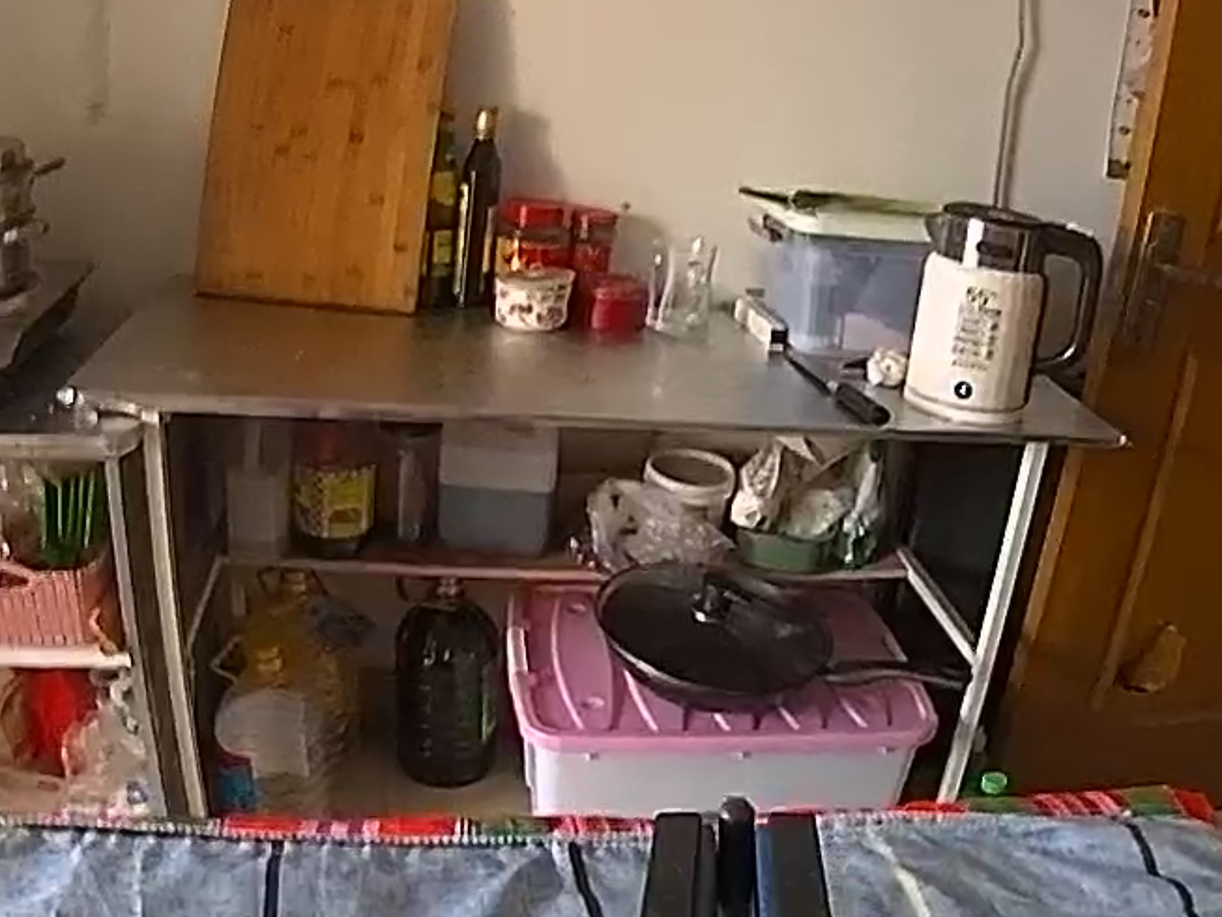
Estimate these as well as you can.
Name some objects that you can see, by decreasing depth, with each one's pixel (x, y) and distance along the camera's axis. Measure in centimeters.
dark glass bottle: [448, 654], 161.0 cm
clear plastic container: [407, 515], 154.1 cm
clear plastic container: [496, 483], 152.8 cm
clear plastic container: [257, 485], 143.6 cm
dark glass bottle: [480, 169], 143.5 cm
clear plastic container: [843, 277], 143.1 cm
black frying pan: [698, 637], 141.9 cm
pink storage box: [597, 740], 135.3 cm
white electric kettle: [974, 354], 126.8 cm

